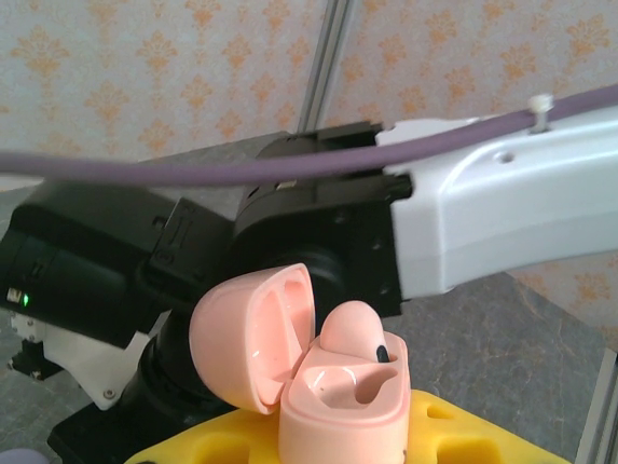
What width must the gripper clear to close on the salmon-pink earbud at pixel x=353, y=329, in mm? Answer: About 12 mm
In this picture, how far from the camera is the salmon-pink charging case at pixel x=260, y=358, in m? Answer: About 0.078 m
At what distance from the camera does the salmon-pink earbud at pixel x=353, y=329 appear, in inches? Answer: About 3.2 in
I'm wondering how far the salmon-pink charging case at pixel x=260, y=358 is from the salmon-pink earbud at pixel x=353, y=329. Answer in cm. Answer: About 1.8 cm
